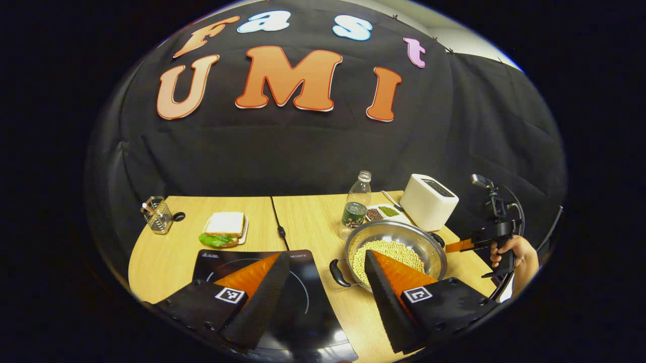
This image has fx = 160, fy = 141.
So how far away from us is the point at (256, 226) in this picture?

Estimated at 46.2 cm.

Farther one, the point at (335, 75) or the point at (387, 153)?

My answer is the point at (387, 153).

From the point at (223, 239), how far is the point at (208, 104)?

Around 53.8 cm, point to point.

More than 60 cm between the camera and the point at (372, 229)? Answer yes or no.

No.

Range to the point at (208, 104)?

The depth is 42.2 cm.

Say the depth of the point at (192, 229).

It's roughly 37.4 cm from the lens.

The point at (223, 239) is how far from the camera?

Roughly 34.1 cm.

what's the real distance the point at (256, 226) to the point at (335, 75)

65.8 cm

